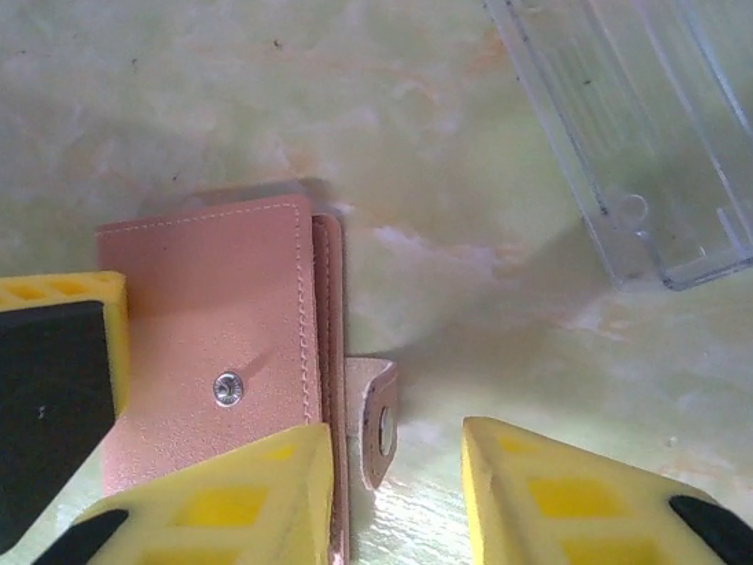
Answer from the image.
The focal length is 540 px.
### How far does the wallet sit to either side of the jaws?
left by 4.7 centimetres

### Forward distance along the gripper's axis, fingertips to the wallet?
7.1 centimetres

